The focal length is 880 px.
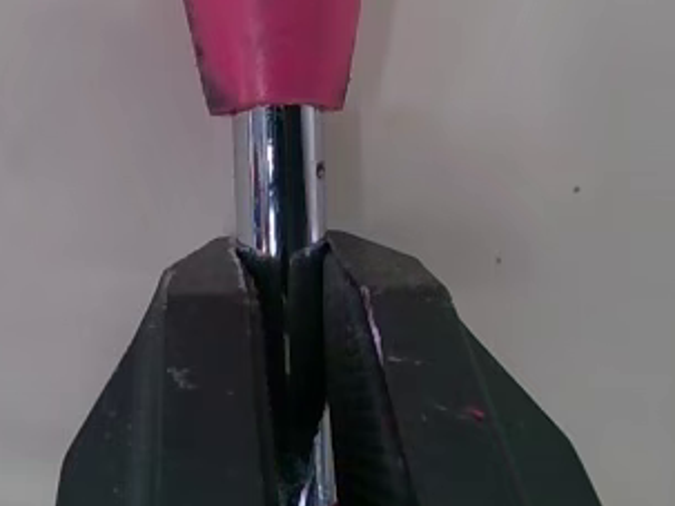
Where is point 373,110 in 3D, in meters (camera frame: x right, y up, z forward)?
(0.004, 0.017, 0.109)

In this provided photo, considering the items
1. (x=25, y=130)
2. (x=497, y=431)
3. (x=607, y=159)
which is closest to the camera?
(x=497, y=431)

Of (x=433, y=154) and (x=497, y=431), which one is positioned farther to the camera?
(x=433, y=154)

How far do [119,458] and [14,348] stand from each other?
0.136 ft

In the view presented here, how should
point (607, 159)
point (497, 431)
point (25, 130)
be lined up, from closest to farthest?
point (497, 431), point (25, 130), point (607, 159)

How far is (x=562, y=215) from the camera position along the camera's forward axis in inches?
4.59

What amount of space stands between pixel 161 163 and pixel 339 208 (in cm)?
2.2

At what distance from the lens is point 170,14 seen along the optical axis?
0.101 m

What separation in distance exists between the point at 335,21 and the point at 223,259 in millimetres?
29

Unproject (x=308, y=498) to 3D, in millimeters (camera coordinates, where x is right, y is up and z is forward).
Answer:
(-3, -27, 98)

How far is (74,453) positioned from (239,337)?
16 mm

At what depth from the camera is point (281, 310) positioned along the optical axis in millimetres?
96

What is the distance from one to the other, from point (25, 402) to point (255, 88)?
0.045 m

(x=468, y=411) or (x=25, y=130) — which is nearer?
(x=468, y=411)

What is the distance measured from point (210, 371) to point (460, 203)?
0.052m

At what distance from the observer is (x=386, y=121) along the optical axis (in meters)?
0.109

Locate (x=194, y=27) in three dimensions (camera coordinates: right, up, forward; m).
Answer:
(-0.016, 0.026, 0.099)

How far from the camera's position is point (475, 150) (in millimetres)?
113

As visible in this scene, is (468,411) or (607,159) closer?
(468,411)

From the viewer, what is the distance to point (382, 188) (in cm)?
10.9

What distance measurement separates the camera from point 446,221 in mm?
112

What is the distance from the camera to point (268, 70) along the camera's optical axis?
0.312 ft

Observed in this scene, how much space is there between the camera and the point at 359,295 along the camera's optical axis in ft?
0.270
